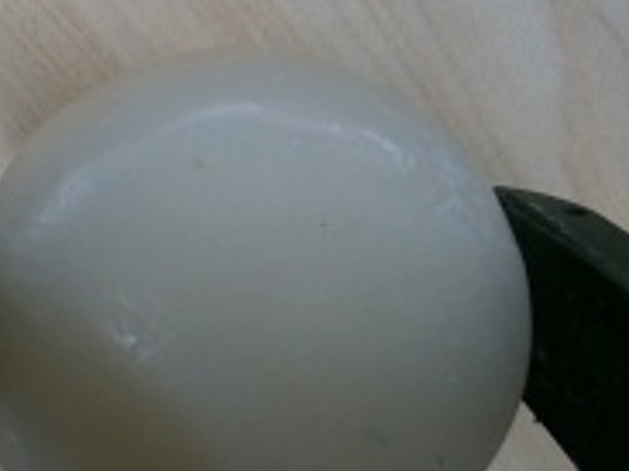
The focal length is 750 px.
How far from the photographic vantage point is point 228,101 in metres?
0.074

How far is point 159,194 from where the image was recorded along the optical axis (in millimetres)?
72

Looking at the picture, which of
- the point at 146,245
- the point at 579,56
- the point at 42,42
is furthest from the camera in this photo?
the point at 579,56

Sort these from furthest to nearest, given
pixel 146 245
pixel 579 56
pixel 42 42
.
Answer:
pixel 579 56, pixel 42 42, pixel 146 245

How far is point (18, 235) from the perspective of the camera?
73mm

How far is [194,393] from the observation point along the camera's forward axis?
0.077 m

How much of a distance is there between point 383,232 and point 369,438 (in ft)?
0.072

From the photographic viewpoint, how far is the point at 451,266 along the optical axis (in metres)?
0.081

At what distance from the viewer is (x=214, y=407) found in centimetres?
7.8

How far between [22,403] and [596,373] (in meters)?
0.060

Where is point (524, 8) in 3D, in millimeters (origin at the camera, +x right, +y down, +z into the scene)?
(37, -41, 142)

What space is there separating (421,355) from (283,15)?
73 millimetres

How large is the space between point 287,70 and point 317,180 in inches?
0.51

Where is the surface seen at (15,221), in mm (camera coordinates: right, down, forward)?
(-31, -1, 73)

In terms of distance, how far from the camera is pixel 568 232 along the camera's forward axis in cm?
9.0

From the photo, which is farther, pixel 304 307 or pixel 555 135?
pixel 555 135

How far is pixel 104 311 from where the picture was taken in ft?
0.242

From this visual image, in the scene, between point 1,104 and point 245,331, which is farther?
point 1,104

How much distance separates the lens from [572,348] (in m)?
0.089

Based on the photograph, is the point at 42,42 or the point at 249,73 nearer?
the point at 249,73

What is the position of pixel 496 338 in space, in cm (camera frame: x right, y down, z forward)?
(1.9, 1.1, 8.6)
